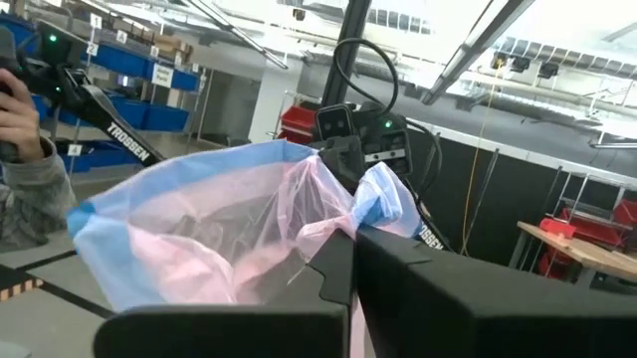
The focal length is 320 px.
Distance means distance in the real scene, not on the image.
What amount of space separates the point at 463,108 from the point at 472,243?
2028 mm

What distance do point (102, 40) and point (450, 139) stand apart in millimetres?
4412

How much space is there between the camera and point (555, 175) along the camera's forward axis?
4415mm

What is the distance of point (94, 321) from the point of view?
72.22 inches

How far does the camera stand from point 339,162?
39.0 cm

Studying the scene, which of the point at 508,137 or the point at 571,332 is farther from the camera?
the point at 508,137

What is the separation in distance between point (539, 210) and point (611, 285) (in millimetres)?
1662

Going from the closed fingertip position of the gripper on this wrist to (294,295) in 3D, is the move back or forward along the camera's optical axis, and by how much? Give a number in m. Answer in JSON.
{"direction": "back", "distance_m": 0.047}

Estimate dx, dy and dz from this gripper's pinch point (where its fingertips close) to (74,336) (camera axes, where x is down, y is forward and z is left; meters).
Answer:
(0.808, 1.587, 1.318)

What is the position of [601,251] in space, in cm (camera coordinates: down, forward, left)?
(66.9, 305.3, -269.0)

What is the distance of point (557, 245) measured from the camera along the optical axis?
2800 mm

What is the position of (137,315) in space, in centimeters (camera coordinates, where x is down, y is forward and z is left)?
(1.6, 3.7, 2.1)

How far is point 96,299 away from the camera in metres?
2.018

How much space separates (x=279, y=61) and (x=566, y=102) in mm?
4405

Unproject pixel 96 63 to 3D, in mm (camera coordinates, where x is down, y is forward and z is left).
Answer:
(-1136, 3070, 2156)

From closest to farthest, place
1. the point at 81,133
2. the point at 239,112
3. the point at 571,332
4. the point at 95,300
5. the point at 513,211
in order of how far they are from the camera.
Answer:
the point at 571,332
the point at 95,300
the point at 81,133
the point at 513,211
the point at 239,112

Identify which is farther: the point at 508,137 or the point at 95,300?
the point at 508,137

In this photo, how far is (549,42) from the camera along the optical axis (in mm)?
3979

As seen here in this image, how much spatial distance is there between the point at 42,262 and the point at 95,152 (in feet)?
4.890

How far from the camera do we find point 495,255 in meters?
4.614

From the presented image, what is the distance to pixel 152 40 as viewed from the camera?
3583 mm

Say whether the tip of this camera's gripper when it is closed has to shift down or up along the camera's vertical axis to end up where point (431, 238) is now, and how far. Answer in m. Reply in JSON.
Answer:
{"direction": "down", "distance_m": 0.082}

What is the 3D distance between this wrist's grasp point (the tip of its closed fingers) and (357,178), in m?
0.289

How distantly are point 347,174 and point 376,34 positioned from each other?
178.83 inches

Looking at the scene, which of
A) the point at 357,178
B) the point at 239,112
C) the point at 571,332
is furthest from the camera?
the point at 239,112

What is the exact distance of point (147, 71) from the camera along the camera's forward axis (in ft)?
11.304

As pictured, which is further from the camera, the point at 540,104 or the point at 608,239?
the point at 540,104
